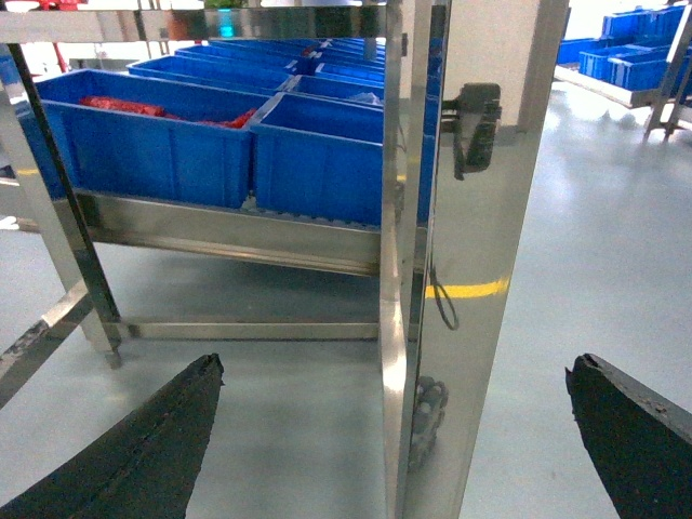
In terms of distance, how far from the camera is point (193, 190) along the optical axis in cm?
86.9

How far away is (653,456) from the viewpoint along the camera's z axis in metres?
0.07

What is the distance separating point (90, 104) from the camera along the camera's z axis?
39.76 inches

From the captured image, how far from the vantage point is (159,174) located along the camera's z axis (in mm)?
850

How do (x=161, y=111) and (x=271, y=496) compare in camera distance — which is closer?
(x=271, y=496)

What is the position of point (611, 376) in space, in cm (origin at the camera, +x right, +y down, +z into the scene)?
(5.2, 2.2, 8.6)

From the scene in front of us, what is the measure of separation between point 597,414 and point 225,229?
0.83 meters

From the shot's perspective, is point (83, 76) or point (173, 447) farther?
point (83, 76)

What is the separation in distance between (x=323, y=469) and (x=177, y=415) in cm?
70.3

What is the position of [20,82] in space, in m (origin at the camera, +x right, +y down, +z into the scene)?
(-0.499, -0.280, 0.646)

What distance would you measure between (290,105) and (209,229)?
429 millimetres

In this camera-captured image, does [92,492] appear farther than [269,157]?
No

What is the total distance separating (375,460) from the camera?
73.0 cm

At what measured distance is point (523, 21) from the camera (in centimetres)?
13.2

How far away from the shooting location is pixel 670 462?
0.230 feet

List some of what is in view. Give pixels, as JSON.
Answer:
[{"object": "shiny steel post", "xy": [476, 216]}]

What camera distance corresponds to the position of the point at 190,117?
1100 mm
